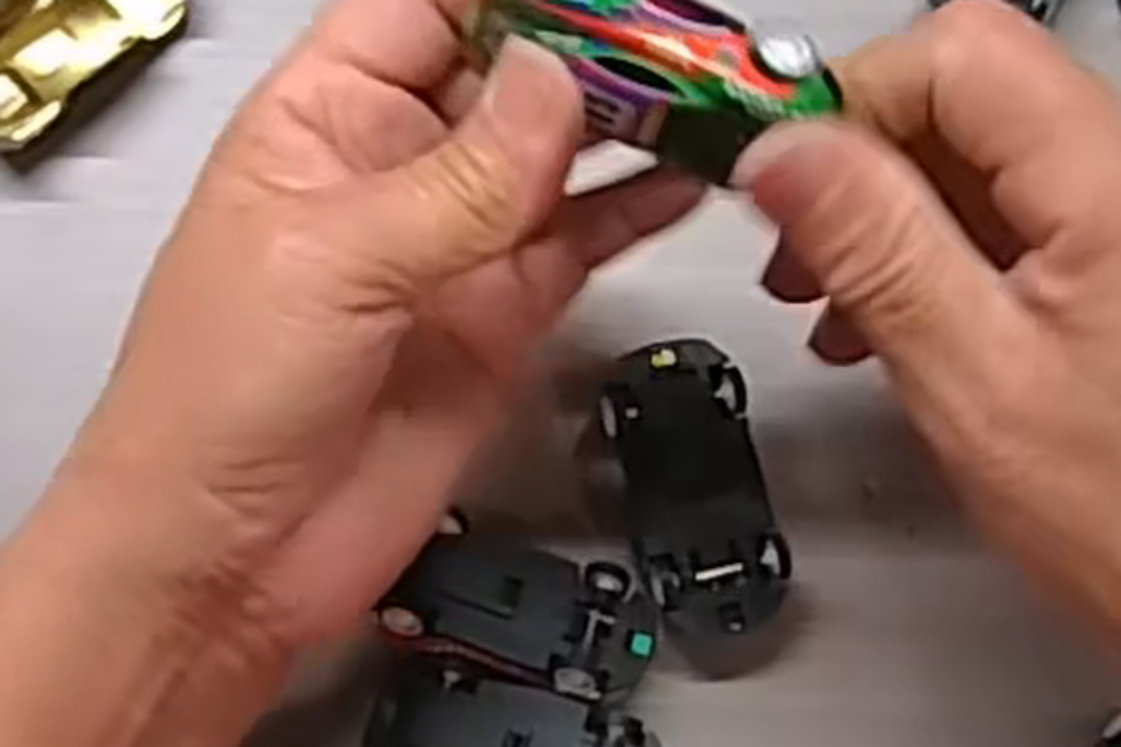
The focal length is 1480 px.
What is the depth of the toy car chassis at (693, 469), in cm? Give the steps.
Endpoints: (656, 342), (734, 636)
True size ≈ 6.8 cm
Apparent size = √((734 - 656)² + (636 - 342)²) = 304 px
Distance = focal length × true size / apparent size = 1480 × 6.8 / 304 = 33.1 cm
